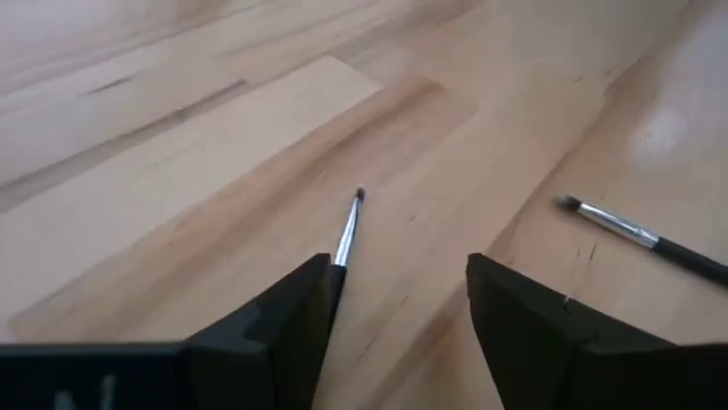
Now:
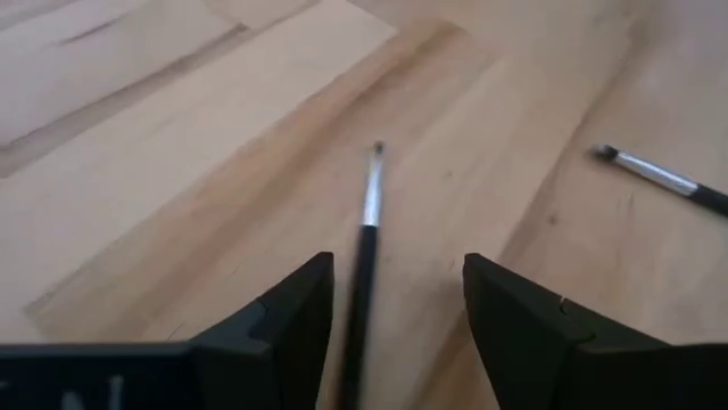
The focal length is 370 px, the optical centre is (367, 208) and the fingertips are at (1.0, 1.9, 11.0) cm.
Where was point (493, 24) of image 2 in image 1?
[473, 82]
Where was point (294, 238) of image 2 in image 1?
[260, 269]
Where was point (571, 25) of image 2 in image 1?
[550, 84]
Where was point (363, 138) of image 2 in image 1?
[338, 182]
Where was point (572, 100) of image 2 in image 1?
[543, 152]
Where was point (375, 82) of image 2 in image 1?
[355, 132]
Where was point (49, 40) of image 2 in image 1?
[67, 94]
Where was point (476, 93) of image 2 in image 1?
[449, 144]
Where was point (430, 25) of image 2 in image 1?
[413, 82]
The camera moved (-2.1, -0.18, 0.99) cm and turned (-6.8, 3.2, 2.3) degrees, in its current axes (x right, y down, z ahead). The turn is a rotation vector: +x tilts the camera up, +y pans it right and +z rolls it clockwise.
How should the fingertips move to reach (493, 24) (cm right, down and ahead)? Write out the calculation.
Match in image 1: (473, 82)
Lens distortion: small
Corrected for the turn = (473, 82) rotated by (6.8, -3.2, -2.3) degrees = (449, 29)
Parallax in x = 449 - 493 = -44 px
Pixels from centre = 449 - 367 = 82 px
Depth = (focal length × move right - pixels from centre × move ahead) / parallax = (370 × (-2.1) - 82 × 0.99) / (-44) = (-777 - 81.18) / (-44) = -858.18 / (-44) = 19.5 cm
Right of the camera = (x - centre x) × depth / focal length = (493 - 367) × 19.5 / 370 = 6.6 cm
Down from the camera = (y - centre y) × depth / focal length = (24 - 208) × 19.5 / 370 = -9.7 cm
From the fingertips = (right, down, depth) - fingertips = (6.6, -9.7, 19.5) - (1.0, 1.9, 11.0) = (5.6, -11.6, 8.5) cm
Would the fingertips close on that exact spot? no
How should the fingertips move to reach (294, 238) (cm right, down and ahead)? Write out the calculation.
Match in image 1: (260, 269)
Lens distortion: small
Corrected for the turn = (260, 269) rotated by (6.8, -3.2, -2.3) degrees = (240, 230)
Parallax in x = 240 - 294 = -54 px
Pixels from centre = 240 - 367 = -127 px
Depth = (focal length × move right - pixels from centre × move ahead) / parallax = (370 × (-2.1) - (-127) × 0.99) / (-54) = (-777 - (-125.73)) / (-54) = -651.27 / (-54) = 12.1 cm
Right of the camera = (x - centre x) × depth / focal length = (294 - 367) × 12.1 / 370 = -2.4 cm
Down from the camera = (y - centre y) × depth / focal length = (238 - 208) × 12.1 / 370 = 1.0 cm
From the fingertips = (right, down, depth) - fingertips = (-2.4, 1.0, 12.1) - (1.0, 1.9, 11.0) = (-3.4, -0.9, 1.1) cm
Would the fingertips close on that exact spot? maybe
